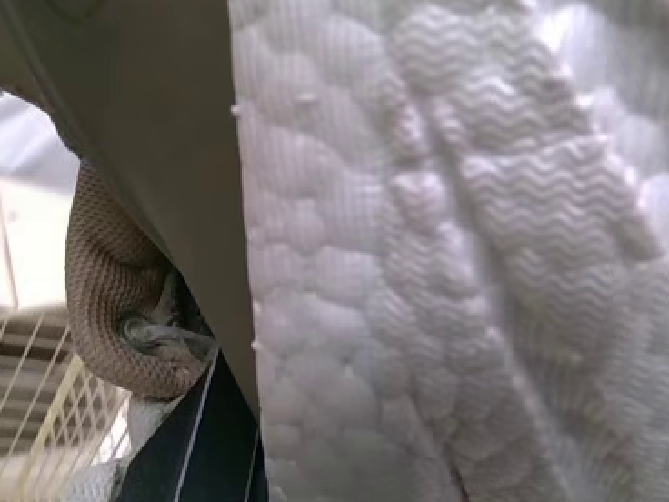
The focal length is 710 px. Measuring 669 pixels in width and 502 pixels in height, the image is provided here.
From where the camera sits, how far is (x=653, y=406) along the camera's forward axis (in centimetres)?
5.9

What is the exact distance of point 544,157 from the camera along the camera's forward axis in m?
0.067

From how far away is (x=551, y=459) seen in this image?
0.191 ft

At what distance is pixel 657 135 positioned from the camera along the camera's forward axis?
0.067 meters

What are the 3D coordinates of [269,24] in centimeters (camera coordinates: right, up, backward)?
(-0.6, 2.1, -6.9)

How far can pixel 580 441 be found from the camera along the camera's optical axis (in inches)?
2.30

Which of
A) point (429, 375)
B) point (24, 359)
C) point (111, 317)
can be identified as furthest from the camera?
point (24, 359)

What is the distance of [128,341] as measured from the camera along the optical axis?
0.094 meters

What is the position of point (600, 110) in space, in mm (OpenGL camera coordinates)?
(25, 13, -66)

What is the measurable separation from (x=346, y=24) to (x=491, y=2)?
1.3 cm

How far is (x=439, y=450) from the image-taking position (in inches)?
2.32

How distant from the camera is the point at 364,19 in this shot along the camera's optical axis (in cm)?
6.7

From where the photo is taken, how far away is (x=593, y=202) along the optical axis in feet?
0.218

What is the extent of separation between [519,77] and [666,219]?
20mm

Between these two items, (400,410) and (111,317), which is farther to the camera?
(111,317)

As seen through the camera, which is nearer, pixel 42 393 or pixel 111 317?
pixel 111 317

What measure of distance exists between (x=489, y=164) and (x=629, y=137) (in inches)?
0.54

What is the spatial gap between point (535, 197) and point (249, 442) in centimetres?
3.6

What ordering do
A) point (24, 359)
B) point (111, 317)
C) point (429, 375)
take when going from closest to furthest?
point (429, 375) < point (111, 317) < point (24, 359)

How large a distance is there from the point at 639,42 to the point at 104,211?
6.5 cm

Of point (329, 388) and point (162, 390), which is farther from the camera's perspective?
point (162, 390)

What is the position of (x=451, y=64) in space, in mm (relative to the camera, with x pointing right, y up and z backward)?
(11, 17, -66)
